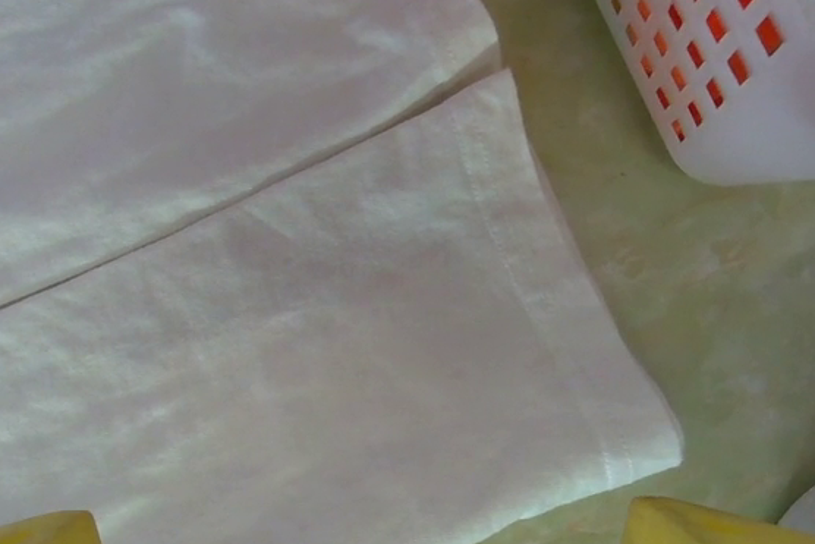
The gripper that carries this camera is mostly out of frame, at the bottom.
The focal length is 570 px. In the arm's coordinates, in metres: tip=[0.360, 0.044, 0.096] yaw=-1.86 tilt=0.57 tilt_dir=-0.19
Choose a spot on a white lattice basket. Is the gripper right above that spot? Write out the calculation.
White lattice basket: pixel (698, 59)
Spot straight below the gripper: (378, 464)
Error right in the image ≈ 0.080 m
Error up in the image ≈ 0.098 m
Image right, in the arm's axes = (cos(yaw), sin(yaw)) = (cos(-1.86), sin(-1.86)) = (-0.285, -0.958)
Image up, in the arm's axes = (-sin(yaw), cos(yaw)) = (0.958, -0.285)
Move = error right × image right + error up × image up = 0.080 × (-0.285, -0.958) + 0.098 × (0.958, -0.285) = (0.071, -0.105) m
Goal = tip + move = (0.360, 0.044) + (0.071, -0.105) = (0.431, -0.061) m
Length of the move = √(0.071² + (-0.105)²) = 0.127 m
Lined up (within 0.02 m)? 0.127 ≥ 0.02, so no
